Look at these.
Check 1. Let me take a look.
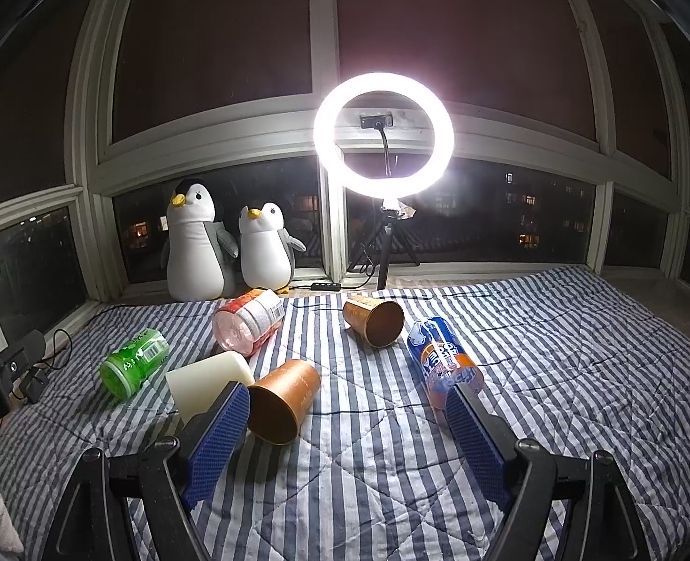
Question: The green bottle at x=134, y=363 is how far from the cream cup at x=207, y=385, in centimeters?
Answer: roughly 16.6cm

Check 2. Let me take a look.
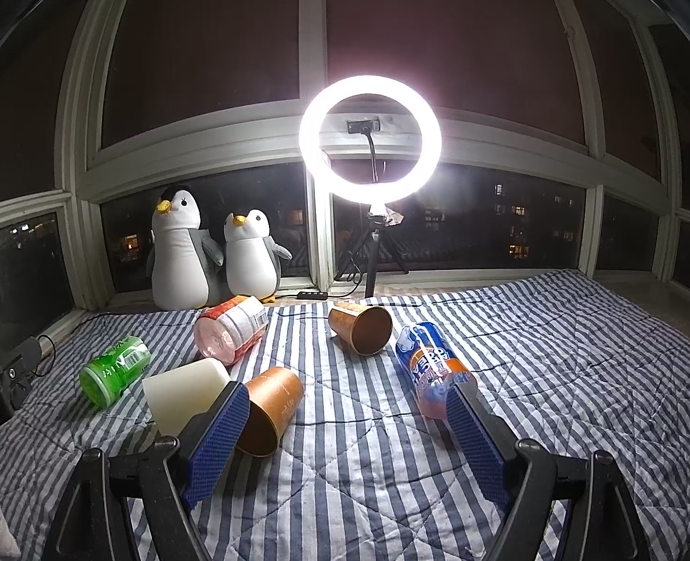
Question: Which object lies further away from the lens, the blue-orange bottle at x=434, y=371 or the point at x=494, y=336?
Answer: the point at x=494, y=336

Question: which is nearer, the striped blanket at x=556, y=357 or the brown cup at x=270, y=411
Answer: the brown cup

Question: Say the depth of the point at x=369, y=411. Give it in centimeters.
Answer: roughly 30.4cm

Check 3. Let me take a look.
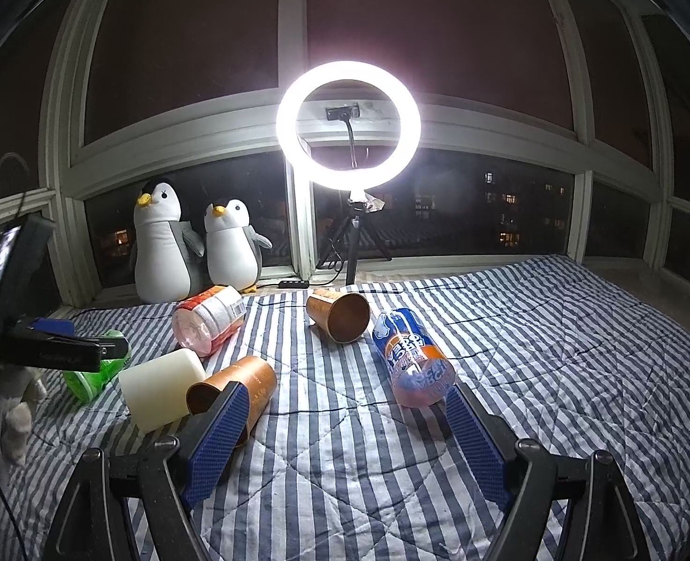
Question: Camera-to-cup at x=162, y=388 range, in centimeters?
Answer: roughly 24.0cm

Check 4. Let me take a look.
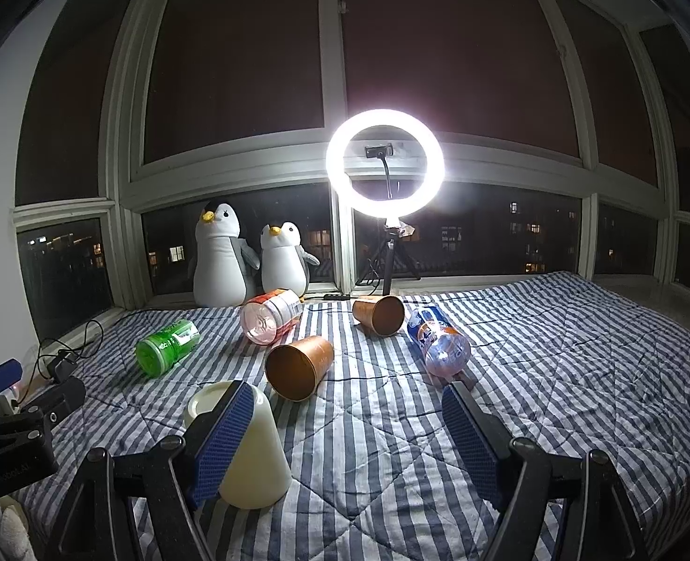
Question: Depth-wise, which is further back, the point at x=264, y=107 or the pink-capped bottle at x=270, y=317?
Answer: the point at x=264, y=107

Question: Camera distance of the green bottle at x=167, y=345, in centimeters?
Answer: roughly 40.5cm

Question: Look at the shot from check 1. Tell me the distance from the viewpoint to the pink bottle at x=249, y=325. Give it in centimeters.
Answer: roughly 39.2cm

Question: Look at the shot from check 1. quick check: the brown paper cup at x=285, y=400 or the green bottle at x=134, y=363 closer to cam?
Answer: the brown paper cup

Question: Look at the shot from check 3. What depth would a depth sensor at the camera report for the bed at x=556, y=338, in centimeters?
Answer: roughly 36.2cm

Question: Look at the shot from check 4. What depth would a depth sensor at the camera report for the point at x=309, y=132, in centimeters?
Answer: roughly 70.4cm

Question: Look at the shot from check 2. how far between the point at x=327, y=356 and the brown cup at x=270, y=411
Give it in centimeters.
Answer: roughly 18.9cm

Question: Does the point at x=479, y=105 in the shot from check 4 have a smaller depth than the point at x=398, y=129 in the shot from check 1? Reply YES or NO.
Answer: NO

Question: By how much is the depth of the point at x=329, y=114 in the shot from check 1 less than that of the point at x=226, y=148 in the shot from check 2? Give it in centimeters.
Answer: 10.2cm

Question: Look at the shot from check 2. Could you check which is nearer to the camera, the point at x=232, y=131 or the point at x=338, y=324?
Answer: the point at x=338, y=324

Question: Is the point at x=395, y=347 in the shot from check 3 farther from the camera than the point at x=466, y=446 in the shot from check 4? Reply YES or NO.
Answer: YES

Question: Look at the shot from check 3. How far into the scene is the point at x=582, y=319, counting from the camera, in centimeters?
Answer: roughly 39.3cm

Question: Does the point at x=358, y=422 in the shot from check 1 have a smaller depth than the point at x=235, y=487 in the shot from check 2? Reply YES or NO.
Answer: NO

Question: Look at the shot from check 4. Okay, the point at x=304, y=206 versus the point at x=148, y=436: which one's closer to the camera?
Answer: the point at x=148, y=436

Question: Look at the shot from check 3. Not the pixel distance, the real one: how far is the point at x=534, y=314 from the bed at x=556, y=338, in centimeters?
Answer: roughly 8.9cm

